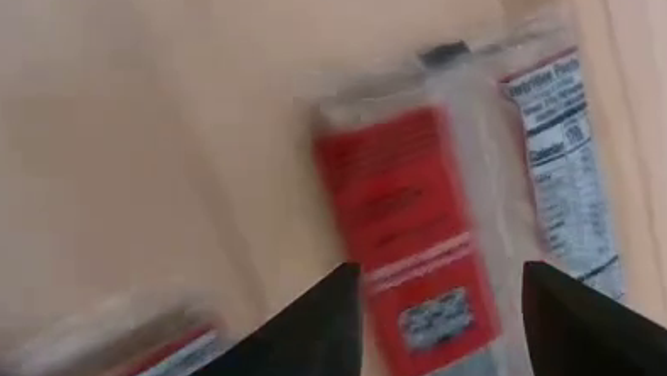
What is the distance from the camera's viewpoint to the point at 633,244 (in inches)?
8.90

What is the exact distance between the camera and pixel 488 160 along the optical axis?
0.578 ft

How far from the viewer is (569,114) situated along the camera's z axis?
18.7 centimetres

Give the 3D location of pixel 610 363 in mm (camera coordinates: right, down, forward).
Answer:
(36, 23, 68)

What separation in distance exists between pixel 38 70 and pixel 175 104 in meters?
0.032

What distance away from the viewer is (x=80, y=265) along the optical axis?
14.9 centimetres

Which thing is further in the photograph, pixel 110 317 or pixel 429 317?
pixel 429 317

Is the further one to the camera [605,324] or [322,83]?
[322,83]

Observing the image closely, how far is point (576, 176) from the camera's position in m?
0.191

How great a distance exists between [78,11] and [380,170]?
8.8cm

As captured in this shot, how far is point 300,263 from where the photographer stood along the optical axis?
0.561 ft

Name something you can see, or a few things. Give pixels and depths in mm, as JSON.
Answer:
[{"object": "red popcorn bag", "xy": [427, 285], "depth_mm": 174}]

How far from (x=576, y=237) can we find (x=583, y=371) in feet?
0.427

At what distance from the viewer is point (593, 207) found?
0.196 metres

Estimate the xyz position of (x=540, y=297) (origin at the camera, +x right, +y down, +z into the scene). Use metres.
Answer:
(0.036, 0.019, 0.091)

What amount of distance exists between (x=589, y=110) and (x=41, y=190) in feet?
0.575

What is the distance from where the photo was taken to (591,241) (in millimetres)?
198

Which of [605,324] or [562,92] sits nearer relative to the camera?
[605,324]
